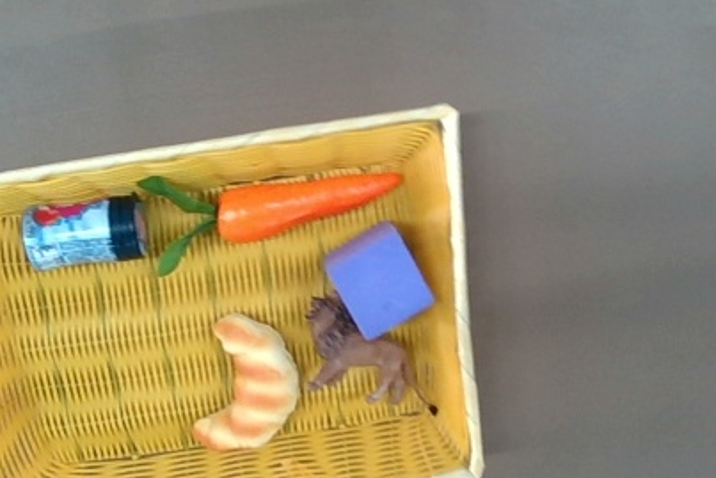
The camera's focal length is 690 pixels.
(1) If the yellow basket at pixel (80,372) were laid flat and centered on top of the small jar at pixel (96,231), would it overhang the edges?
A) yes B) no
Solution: A
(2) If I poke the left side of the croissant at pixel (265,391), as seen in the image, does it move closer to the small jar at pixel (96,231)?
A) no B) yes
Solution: A
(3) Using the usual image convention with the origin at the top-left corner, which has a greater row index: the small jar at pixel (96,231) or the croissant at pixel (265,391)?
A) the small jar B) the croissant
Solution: B
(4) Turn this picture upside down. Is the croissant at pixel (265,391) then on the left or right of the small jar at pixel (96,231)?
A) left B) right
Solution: A
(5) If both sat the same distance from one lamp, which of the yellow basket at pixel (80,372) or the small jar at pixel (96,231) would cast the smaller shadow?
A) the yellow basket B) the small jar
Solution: B
